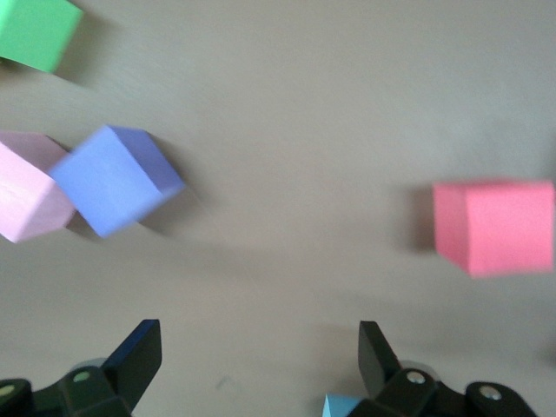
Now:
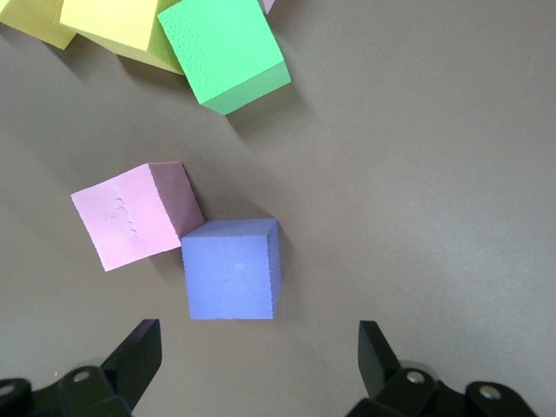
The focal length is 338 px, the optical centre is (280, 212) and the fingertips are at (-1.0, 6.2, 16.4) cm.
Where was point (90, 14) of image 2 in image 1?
out of view
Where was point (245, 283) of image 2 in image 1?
[118, 175]
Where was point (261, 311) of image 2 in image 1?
[145, 191]
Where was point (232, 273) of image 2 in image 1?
[104, 174]
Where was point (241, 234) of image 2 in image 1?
[92, 140]
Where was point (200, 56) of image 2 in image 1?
out of view
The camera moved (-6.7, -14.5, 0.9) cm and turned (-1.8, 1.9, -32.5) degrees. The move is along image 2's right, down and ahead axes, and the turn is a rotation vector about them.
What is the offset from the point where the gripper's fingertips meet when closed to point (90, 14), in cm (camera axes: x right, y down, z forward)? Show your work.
Same point in image 1: out of view, so can't triangulate
Depth by eye ≈ 21.2 cm
Right of the camera ≈ -12.1 cm
Down from the camera ≈ -12.6 cm
Offset = (right, down, depth) − fingertips = (-12.1, -12.6, 21.2) − (-1.0, 6.2, 16.4) = (-11.1, -18.8, 4.8) cm
Is that point where the fingertips would close? no
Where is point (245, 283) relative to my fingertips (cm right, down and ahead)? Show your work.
Same point in image 1: (118, 175)
Lens distortion: small
Corrected for the turn = (118, 175) rotated by (1.8, -1.9, 32.5) degrees = (153, 78)
Disparity in y = 78 − 283 = -205 px
Pixels from centre = 78 − 212 = -134 px
Depth = (focal length × move down − pixels from centre × move ahead) / disparity = (338 × (-14.5) − (-134) × 0.9) / (-205) = (-4901 − (-120.6)) / (-205) = -4780.4 / (-205) = 23.3 cm
Right of the camera = (x − centre x) × depth / focal length = (245 − 280) × 23.3 / 338 = -2.4 cm
Down from the camera = (y − centre y) × depth / focal length = (283 − 212) × 23.3 / 338 = 4.9 cm
Offset = (right, down, depth) − fingertips = (-2.4, 4.9, 23.3) − (-1.0, 6.2, 16.4) = (-1.4, -1.3, 6.9) cm
Is that point where the fingertips would close? no
